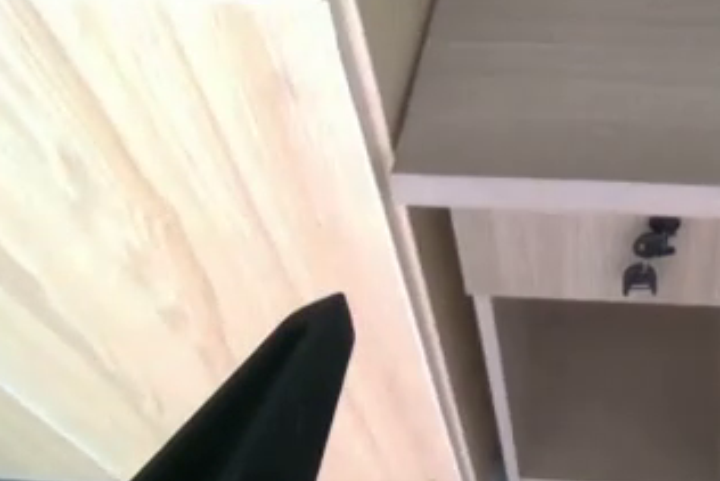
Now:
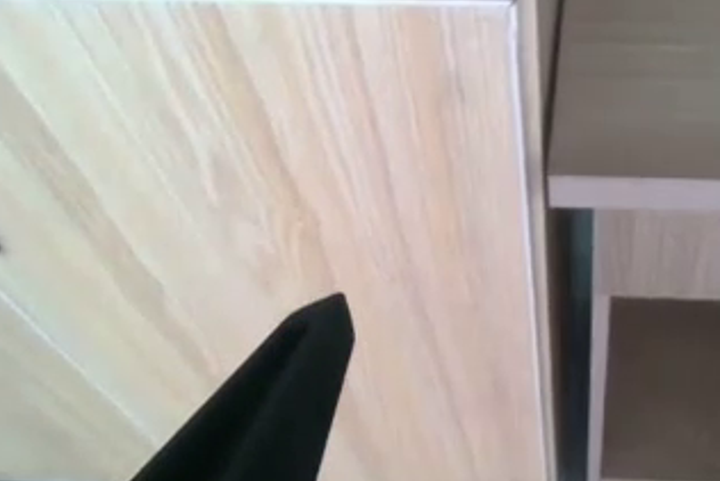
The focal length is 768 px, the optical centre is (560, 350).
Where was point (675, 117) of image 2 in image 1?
[529, 116]
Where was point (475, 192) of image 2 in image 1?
[327, 189]
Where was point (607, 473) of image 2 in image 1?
[526, 472]
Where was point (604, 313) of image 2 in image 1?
[489, 313]
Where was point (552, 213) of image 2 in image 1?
[415, 211]
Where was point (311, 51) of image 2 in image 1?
[133, 45]
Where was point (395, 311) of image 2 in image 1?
[274, 307]
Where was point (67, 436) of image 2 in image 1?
out of view
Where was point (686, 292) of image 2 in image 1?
[560, 292]
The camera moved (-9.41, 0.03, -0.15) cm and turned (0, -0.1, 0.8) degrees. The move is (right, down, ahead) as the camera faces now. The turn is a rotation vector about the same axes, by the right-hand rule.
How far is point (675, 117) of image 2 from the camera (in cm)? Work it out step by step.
Same point in image 1: (529, 116)
Lens distortion: small
Corrected for the turn = (529, 116) rotated by (0, 0.1, -0.8) degrees = (527, 116)
Parallax in x = 527 - 675 = -148 px
Pixels from centre = 527 - 560 = -33 px
Depth = (focal length * move right - pixels from centre * move ahead) / parallax = (768 * (-9.41) - (-33) * (-0.15)) / (-148) = (-7226.88 - 4.95) / (-148) = -7231.83 / (-148) = 48.9 cm
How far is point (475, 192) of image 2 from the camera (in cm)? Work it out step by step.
Same point in image 1: (327, 189)
Lens distortion: small
Corrected for the turn = (327, 189) rotated by (0, 0.1, -0.8) degrees = (326, 192)
Parallax in x = 326 - 475 = -149 px
Pixels from centre = 326 - 560 = -234 px
Depth = (focal length * move right - pixels from centre * move ahead) / parallax = (768 * (-9.41) - (-234) * (-0.15)) / (-149) = (-7226.88 - 35.1) / (-149) = -7261.98 / (-149) = 48.7 cm
